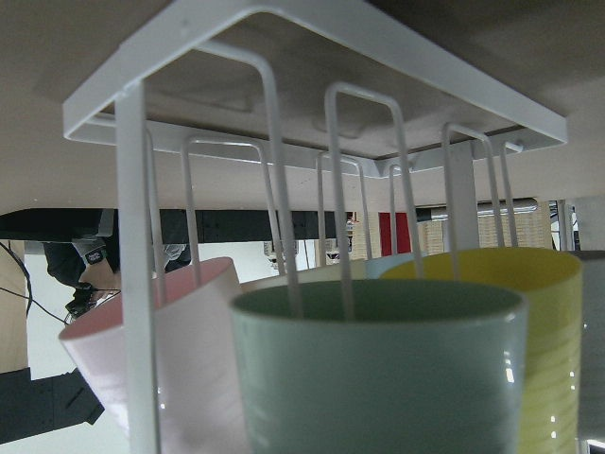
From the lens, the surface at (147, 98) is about 0.183 m away.
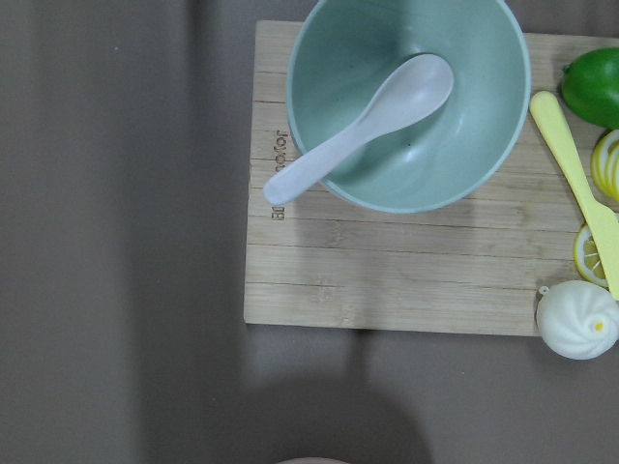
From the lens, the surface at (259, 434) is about 0.372 m away.
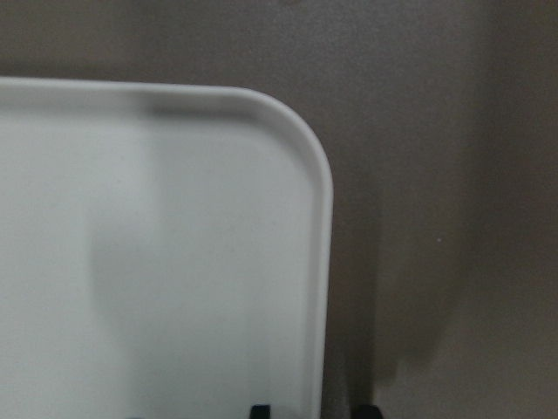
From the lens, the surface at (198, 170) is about 0.146 m away.
